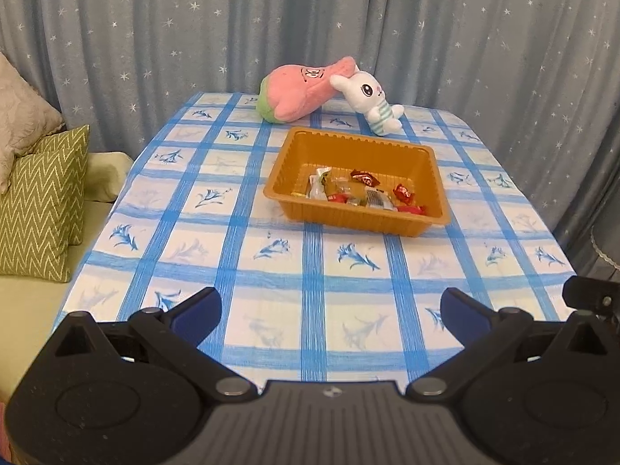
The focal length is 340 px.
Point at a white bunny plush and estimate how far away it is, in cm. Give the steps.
Pixel: (362, 89)
Opposite edges: (350, 77), (398, 131)
Apparent size = √((398 − 350)² + (131 − 77)²) = 72 px
Physical size ≈ 16.4 cm
Depth = focal length × physical size / apparent size = 340 × 16.4 / 72 = 77.4 cm
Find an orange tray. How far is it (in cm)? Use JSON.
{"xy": [394, 162], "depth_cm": 62.9}
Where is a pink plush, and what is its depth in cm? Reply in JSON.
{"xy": [294, 89], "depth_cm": 71.0}
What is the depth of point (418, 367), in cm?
34.9
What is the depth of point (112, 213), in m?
0.508
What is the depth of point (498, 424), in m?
0.045
